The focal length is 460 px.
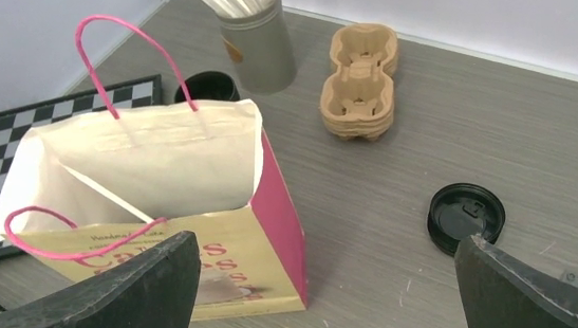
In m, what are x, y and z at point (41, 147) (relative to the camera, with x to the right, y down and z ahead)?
(-0.227, -0.014, 0.448)

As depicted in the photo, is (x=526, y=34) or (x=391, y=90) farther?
(x=526, y=34)

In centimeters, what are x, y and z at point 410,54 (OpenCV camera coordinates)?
(21.9, -19.6, 81.3)

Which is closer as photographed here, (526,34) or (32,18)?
(526,34)

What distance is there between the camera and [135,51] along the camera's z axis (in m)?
0.952

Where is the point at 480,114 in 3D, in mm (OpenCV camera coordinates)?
(303, -78, 700)

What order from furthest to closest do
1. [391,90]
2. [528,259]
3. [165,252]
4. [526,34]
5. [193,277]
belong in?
1. [526,34]
2. [391,90]
3. [528,259]
4. [193,277]
5. [165,252]

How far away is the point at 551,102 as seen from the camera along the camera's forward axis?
2.264 ft

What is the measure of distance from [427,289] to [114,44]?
2.616 ft

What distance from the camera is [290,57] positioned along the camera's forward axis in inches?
31.39

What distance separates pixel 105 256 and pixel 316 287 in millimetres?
271

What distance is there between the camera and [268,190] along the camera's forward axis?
39.9cm

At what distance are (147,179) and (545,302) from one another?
47.1 cm

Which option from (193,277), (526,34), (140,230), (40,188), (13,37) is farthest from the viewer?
(13,37)

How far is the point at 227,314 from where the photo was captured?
0.570m

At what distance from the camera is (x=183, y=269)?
13.7cm

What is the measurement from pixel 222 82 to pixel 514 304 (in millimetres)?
630

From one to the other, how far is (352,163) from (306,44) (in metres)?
0.299

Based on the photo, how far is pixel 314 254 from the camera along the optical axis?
0.611m

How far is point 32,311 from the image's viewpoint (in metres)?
0.088

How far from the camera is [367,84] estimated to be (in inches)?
27.33

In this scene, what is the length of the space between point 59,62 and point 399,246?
0.773m
